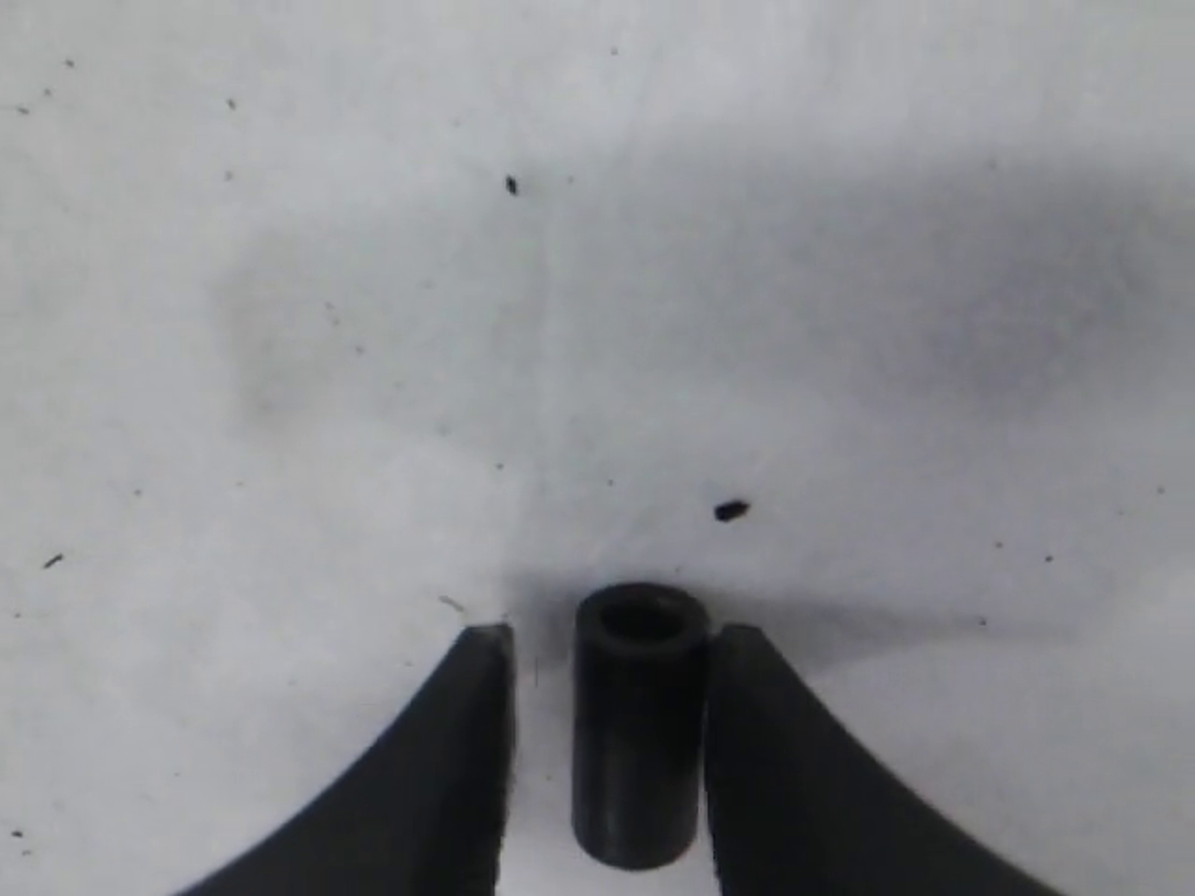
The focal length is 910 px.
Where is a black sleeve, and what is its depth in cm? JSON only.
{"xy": [639, 747], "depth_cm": 10.7}
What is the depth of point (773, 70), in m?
0.103
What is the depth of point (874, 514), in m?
0.124
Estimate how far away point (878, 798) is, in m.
0.073
